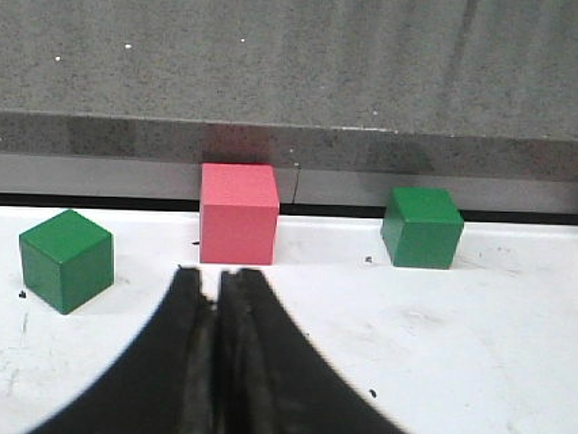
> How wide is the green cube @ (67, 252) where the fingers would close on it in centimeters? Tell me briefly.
Maybe 7.4 cm.
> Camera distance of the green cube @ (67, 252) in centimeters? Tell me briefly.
The camera is 46.6 cm from the green cube @ (67, 252).
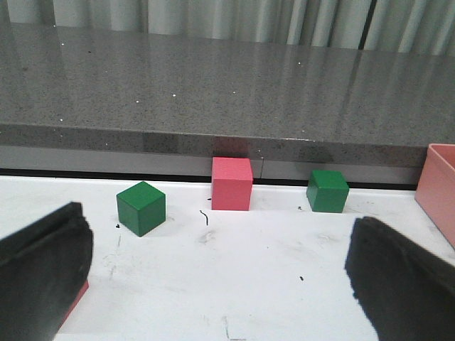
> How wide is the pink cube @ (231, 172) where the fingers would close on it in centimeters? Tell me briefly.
Maybe 5.9 cm.
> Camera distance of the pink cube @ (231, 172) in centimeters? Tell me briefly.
The camera is 52.5 cm from the pink cube @ (231, 172).
